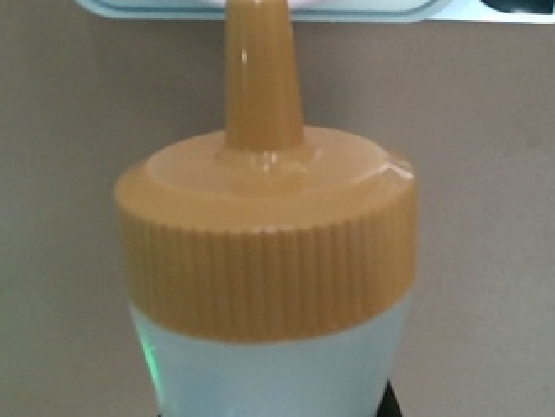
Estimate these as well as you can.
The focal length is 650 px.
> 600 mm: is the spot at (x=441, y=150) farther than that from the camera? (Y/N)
N.
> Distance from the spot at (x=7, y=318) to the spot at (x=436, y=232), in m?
0.267 m.
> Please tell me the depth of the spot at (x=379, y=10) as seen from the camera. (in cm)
22.9 cm.
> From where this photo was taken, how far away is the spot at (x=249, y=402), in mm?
100 mm.
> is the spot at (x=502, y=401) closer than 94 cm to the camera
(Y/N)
Y.
